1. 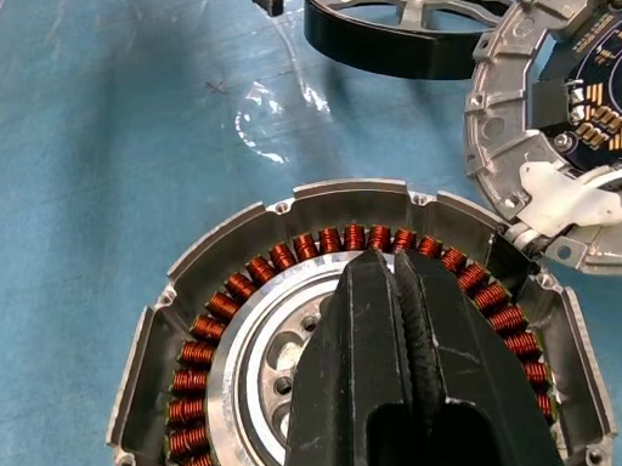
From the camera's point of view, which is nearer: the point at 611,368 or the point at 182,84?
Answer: the point at 611,368
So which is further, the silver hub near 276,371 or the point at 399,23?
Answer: the point at 399,23
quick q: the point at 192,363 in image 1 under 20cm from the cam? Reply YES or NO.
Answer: YES
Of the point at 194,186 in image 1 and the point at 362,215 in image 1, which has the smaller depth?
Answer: the point at 362,215 in image 1
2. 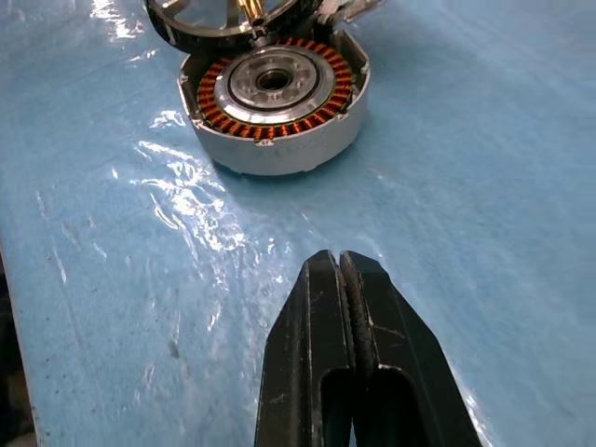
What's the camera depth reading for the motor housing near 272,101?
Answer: 17.7cm
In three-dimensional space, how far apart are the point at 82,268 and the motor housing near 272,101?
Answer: 11.7cm
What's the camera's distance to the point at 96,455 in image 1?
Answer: 12.6cm
